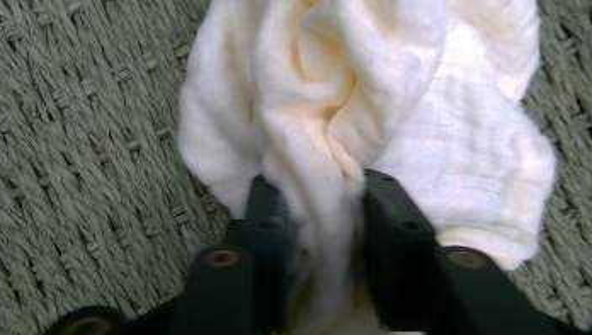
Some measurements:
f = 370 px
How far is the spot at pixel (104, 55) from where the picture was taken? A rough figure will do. 0.12m
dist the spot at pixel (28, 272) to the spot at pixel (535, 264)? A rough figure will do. 0.17m
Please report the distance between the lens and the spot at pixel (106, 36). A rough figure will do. 0.12m
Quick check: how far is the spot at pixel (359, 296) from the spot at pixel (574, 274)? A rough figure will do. 0.08m
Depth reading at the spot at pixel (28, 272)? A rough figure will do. 0.12m
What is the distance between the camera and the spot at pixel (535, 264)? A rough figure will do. 0.13m
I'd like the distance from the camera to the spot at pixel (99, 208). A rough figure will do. 0.12m
